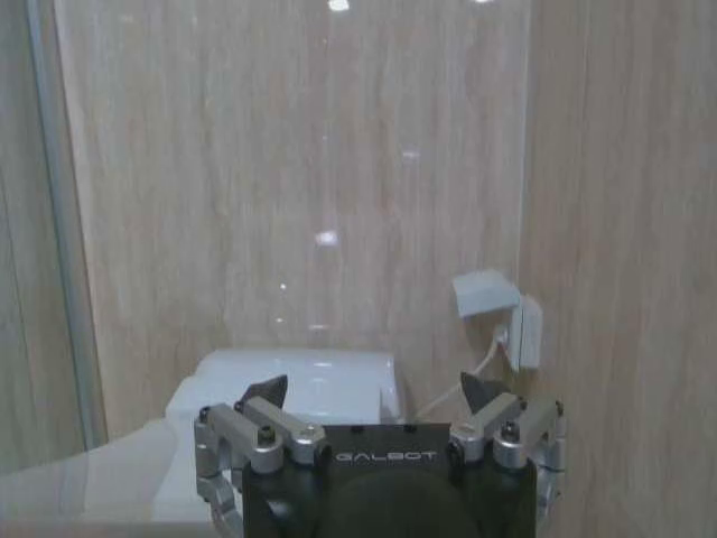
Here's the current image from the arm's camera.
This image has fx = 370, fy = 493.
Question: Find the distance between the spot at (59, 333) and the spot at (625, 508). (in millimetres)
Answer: 1168 millimetres

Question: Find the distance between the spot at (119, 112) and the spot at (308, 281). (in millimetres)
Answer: 551 millimetres

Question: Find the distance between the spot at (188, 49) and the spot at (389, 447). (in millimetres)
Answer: 909 millimetres

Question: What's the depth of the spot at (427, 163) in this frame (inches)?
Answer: 31.0 inches

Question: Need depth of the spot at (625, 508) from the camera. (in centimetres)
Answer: 41.9 centimetres

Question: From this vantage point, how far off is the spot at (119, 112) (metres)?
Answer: 0.864 metres

